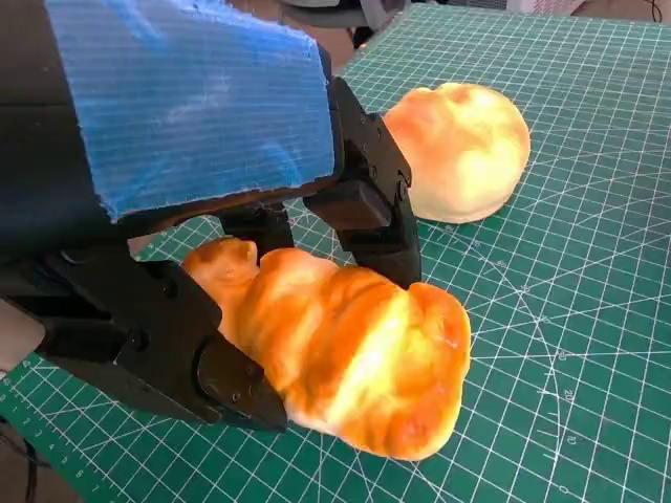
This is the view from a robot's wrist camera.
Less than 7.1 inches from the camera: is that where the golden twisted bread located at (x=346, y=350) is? Yep.
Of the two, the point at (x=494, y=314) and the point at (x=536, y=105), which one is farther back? The point at (x=536, y=105).
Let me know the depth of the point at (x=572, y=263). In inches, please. Around 7.2 inches.
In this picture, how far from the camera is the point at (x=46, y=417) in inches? Around 6.6 inches.
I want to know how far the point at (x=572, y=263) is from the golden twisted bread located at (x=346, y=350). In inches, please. Around 5.0 inches.
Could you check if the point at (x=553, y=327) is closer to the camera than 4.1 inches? Nope.
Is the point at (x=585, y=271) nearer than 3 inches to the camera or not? Nope.
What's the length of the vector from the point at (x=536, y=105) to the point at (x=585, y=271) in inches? Around 5.2 inches.
